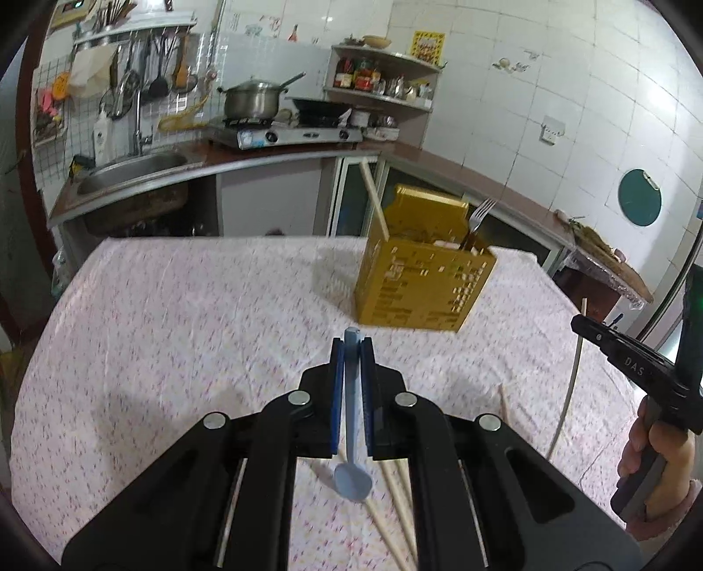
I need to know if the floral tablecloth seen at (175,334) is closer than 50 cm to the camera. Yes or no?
Yes.

